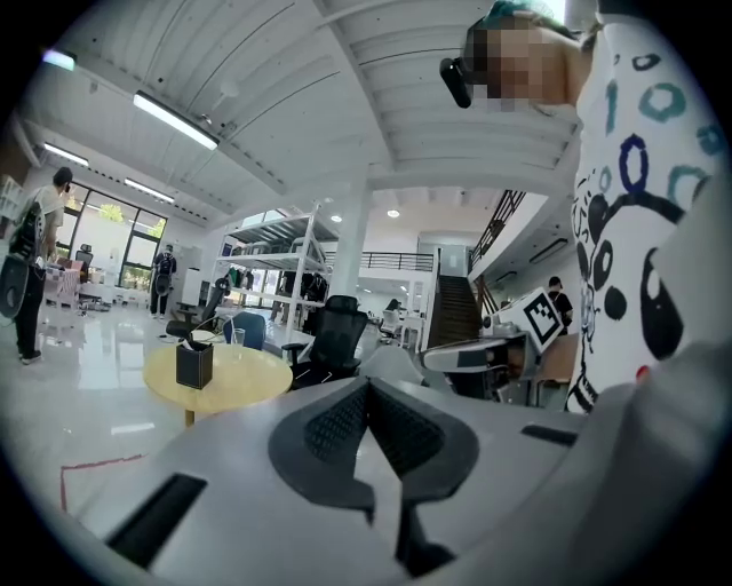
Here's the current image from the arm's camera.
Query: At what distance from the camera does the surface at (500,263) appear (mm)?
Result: 3790 mm
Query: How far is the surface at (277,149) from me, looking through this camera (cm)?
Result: 183.2 cm
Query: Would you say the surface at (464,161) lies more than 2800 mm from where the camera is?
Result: no
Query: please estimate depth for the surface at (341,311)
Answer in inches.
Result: 66.7 in
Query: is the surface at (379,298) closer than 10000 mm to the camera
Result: yes
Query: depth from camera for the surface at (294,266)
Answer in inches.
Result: 85.2 in
